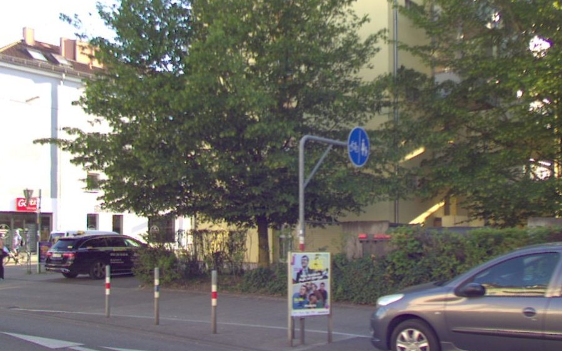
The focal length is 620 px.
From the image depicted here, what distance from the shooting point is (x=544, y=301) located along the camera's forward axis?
6028 mm

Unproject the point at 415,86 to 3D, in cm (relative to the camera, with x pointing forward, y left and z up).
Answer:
(2218, -465, 299)

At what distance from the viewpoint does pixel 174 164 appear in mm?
13605

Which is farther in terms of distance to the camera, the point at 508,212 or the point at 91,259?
the point at 91,259

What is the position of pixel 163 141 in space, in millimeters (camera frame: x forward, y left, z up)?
(17015, 3245, 881)

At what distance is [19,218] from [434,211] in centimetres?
3253

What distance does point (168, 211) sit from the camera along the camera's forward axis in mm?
15698

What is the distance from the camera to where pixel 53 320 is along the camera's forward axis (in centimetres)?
1067

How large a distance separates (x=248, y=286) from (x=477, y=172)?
333 inches

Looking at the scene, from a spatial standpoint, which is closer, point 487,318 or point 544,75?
point 487,318

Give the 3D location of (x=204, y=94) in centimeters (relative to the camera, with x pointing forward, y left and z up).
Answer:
(1299, 160, 163)

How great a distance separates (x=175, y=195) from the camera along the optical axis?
15.9 metres

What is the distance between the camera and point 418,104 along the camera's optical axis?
19279 mm

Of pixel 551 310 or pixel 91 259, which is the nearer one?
pixel 551 310

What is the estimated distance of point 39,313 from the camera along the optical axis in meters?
11.6

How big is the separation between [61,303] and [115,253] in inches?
290

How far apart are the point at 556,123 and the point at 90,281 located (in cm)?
1441

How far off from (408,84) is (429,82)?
254 centimetres

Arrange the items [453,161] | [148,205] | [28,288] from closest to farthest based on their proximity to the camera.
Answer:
[148,205] → [28,288] → [453,161]

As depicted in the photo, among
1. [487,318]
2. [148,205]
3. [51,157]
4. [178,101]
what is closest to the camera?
[487,318]

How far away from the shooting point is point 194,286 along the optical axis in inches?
622

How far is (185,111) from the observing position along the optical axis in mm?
14830

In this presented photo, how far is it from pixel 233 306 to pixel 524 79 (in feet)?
31.6
